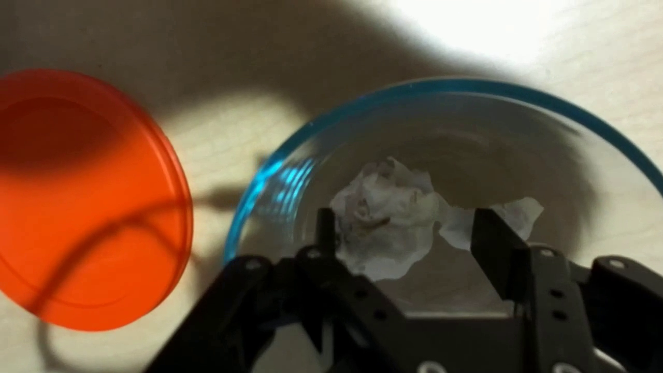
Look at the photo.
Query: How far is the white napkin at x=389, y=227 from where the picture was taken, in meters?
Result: About 0.164 meters
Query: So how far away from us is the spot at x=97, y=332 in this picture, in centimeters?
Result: About 24.7 centimeters
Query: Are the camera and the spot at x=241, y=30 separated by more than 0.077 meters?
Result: Yes
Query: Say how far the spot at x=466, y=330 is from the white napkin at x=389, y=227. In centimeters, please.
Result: About 7.5 centimeters
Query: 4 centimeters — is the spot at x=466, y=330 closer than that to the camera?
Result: No
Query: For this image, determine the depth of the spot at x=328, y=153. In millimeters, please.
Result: About 188 millimeters
